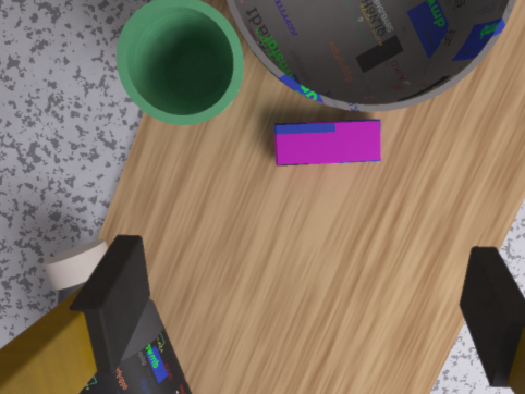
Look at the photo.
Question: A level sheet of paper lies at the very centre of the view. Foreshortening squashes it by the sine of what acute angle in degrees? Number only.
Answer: 81

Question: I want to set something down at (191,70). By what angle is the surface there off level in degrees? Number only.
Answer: 0

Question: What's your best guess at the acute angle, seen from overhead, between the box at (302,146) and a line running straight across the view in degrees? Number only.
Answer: 3

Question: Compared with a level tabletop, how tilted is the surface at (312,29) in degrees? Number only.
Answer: 0

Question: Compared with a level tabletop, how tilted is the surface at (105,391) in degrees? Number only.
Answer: 5

